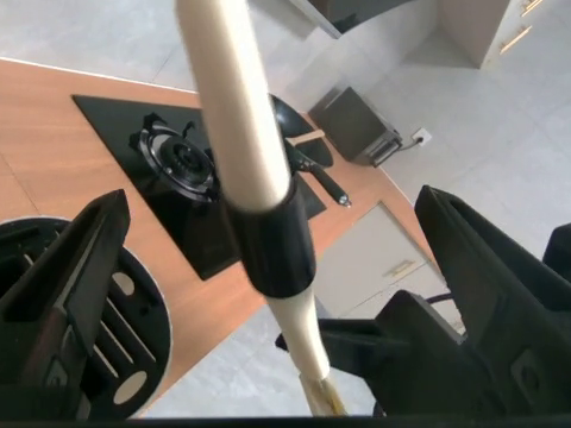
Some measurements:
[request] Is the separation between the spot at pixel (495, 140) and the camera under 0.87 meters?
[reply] no
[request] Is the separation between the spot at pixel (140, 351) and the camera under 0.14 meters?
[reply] no
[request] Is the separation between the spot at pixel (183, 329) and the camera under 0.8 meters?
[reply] yes
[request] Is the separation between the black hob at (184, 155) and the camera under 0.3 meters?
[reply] no
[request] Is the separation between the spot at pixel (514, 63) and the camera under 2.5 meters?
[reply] yes
